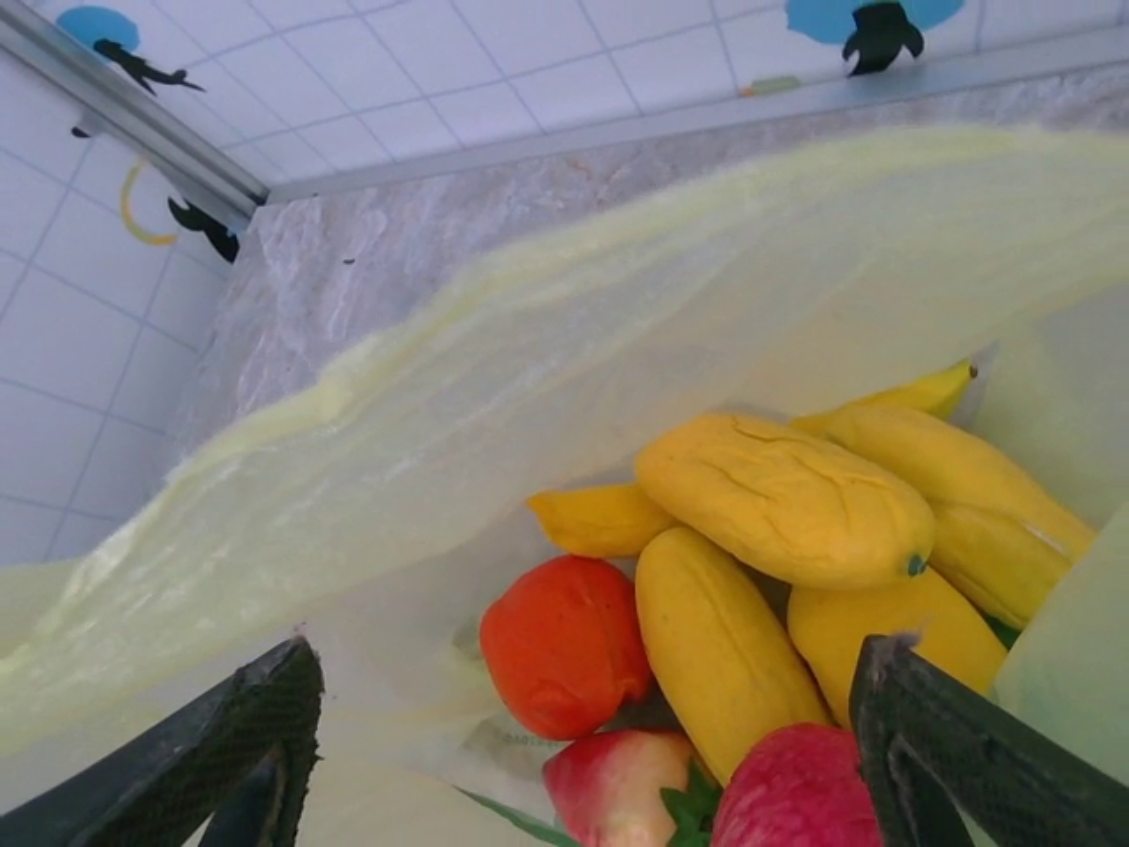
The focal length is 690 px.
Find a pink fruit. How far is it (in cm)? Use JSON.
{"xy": [605, 784], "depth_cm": 25.2}
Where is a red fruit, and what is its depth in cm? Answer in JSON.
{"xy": [558, 636], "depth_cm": 28.1}
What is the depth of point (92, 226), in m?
0.57
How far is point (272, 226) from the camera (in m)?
0.61
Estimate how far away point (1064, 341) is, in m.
0.28
